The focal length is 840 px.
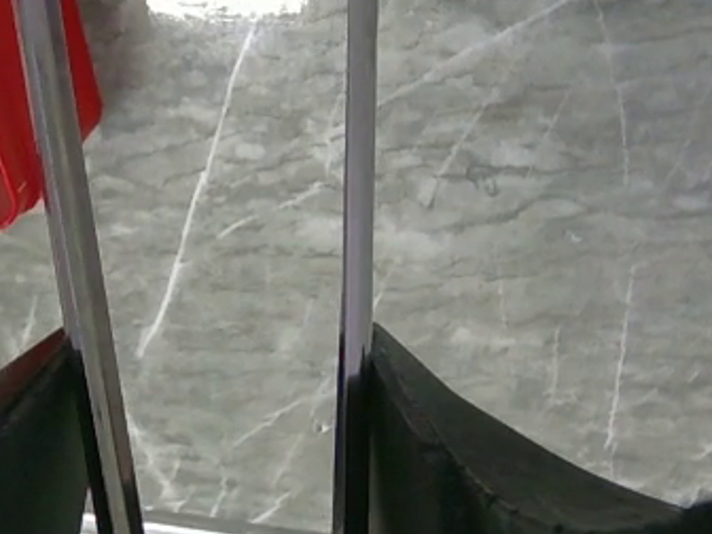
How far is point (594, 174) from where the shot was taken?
0.274 m

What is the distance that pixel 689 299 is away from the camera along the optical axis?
299 mm

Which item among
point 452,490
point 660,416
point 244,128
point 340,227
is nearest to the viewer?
point 452,490

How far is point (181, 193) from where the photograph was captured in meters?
0.294

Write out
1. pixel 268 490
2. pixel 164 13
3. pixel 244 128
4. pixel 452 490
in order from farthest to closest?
pixel 268 490 → pixel 244 128 → pixel 164 13 → pixel 452 490

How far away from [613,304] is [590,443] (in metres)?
0.071

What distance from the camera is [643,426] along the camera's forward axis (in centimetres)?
33.7

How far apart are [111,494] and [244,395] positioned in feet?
0.751

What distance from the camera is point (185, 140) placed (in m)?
0.281

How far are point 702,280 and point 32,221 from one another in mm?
241

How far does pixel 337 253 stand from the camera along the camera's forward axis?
0.994 ft

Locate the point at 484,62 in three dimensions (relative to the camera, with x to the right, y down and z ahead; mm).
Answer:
(38, -62, 255)

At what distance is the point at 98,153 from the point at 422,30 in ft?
0.398

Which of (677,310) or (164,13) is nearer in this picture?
(164,13)

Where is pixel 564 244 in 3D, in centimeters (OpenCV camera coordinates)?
(6.9, -0.8, 29.1)

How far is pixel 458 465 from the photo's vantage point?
0.281ft

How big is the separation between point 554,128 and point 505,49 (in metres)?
0.030

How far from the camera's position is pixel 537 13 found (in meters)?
0.245

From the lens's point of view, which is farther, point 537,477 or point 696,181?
point 696,181

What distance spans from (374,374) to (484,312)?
0.643ft

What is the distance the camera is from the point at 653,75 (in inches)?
9.95

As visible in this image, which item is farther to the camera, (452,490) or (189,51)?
(189,51)

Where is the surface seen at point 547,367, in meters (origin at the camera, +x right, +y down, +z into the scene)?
(0.071, 0.037, 0.324)
